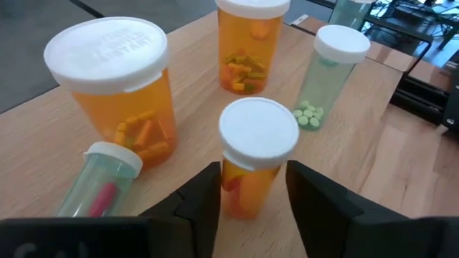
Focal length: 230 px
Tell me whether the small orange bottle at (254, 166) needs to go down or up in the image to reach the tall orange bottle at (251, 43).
up

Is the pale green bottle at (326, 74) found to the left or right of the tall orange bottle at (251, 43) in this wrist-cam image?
right

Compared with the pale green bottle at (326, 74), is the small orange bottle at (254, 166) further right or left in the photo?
left

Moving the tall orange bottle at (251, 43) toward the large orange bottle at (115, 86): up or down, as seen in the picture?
down

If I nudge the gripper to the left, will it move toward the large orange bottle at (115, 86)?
yep

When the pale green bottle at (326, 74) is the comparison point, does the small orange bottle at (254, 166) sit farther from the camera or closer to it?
closer

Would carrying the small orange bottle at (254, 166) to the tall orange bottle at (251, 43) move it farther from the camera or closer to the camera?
farther

